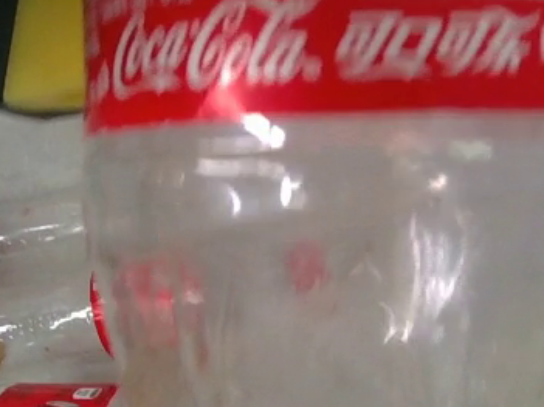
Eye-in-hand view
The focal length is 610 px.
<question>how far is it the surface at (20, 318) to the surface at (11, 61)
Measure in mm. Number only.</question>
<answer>297</answer>
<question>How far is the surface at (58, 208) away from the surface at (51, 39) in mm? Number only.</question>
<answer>327</answer>
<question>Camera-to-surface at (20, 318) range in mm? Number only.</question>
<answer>365</answer>
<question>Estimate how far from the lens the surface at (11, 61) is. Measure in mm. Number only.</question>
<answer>102</answer>
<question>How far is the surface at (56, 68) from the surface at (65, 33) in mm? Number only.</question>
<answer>6</answer>
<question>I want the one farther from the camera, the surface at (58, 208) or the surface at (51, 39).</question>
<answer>surface at (58, 208)</answer>
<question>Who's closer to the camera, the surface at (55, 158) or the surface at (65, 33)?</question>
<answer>surface at (65, 33)</answer>
